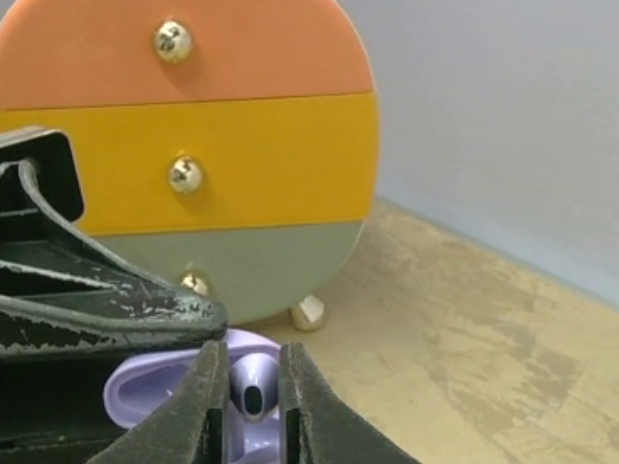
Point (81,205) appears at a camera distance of 11.5 in.
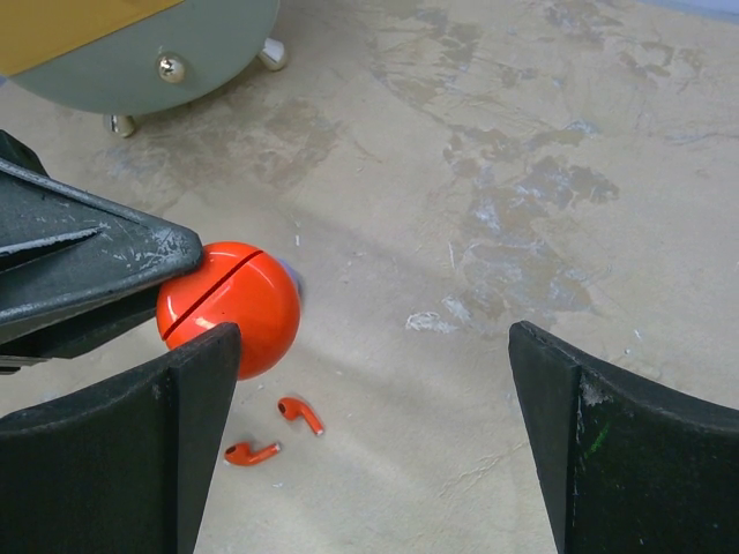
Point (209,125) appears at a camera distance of 16.0 in.
